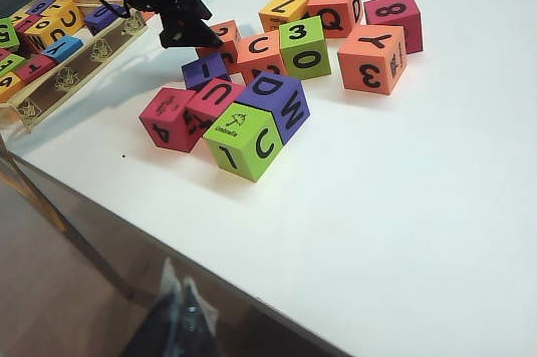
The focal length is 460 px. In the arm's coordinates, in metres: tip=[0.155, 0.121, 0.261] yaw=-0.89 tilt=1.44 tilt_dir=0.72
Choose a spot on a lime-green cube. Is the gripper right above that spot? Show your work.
Lime-green cube: pixel (244, 141)
Where the gripper would land: below the image
Error right in the image ≈ -0.042 m
Error up in the image ≈ 0.260 m
Image right, in the arm's axes = (cos(yaw), sin(yaw)) = (cos(-0.89), sin(-0.89)) = (0.629, -0.777)
Image up, in the arm's axes = (-sin(yaw), cos(yaw)) = (0.777, 0.629)
Move = error right × image right + error up × image up = -0.042 × (0.629, -0.777) + 0.260 × (0.777, 0.629) = (0.176, 0.196) m
New position = tip + move = (0.155, 0.121) + (0.176, 0.196) = (0.331, 0.317) m
Length of the move = √(0.176² + 0.196²) = 0.263 m
Lined up (within 0.02 m)? 0.263 ≥ 0.02, so no
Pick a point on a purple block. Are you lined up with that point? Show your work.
Purple block: pixel (275, 93)
Where the gripper would land: below the image
Error right in the image ≈ -0.007 m
Error up in the image ≈ 0.317 m
Image right, in the arm's axes = (cos(yaw), sin(yaw)) = (cos(-0.89), sin(-0.89)) = (0.629, -0.777)
Image up, in the arm's axes = (-sin(yaw), cos(yaw)) = (0.777, 0.629)
Move = error right × image right + error up × image up = -0.007 × (0.629, -0.777) + 0.317 × (0.777, 0.629) = (0.242, 0.205) m
New position = tip + move = (0.155, 0.121) + (0.242, 0.205) = (0.397, 0.326) m
Length of the move = √(0.242² + 0.205²) = 0.317 m
Lined up (within 0.02 m)? 0.317 ≥ 0.02, so no
